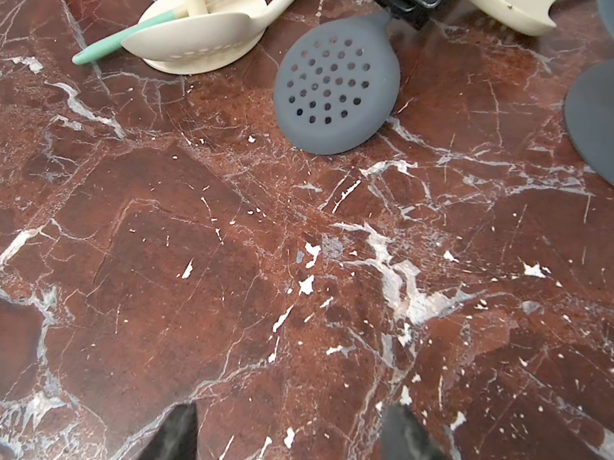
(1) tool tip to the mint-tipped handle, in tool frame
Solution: Left by 17.8 cm; up by 4.0 cm; forward by 34.8 cm.
